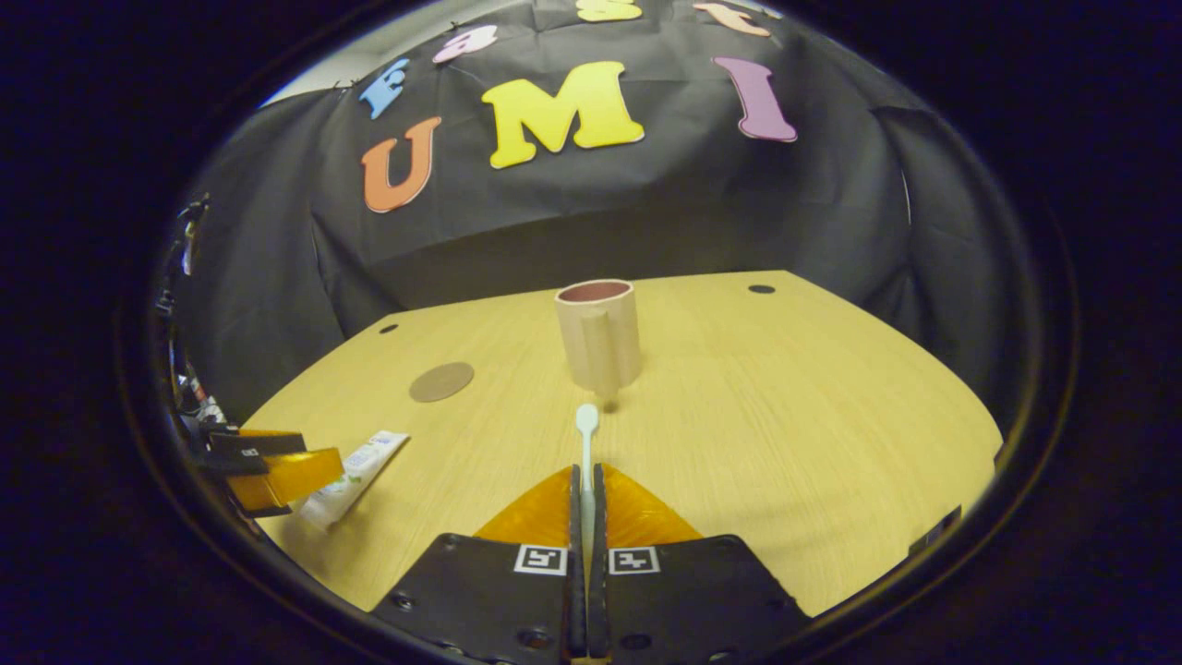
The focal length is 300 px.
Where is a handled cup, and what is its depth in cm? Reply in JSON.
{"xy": [599, 333], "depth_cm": 24.1}
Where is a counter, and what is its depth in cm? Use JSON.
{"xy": [784, 415], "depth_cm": 21.5}
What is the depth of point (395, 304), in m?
0.724
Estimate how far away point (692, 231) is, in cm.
58.1
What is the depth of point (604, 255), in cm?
63.1
